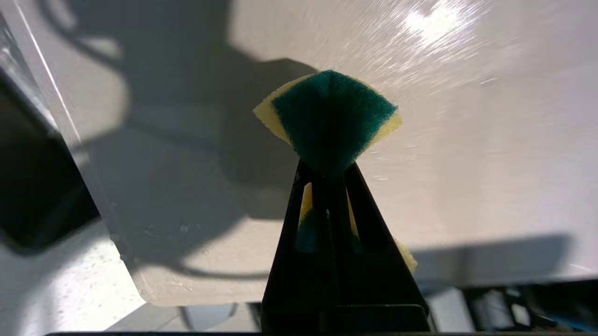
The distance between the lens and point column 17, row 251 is 26.0 cm.
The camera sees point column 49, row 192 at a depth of 33.8 cm.
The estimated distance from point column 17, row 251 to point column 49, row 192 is 9.9 cm.
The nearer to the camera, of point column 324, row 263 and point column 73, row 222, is point column 324, row 263.
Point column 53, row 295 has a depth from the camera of 27.1 cm.
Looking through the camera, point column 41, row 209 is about 30.9 cm away.
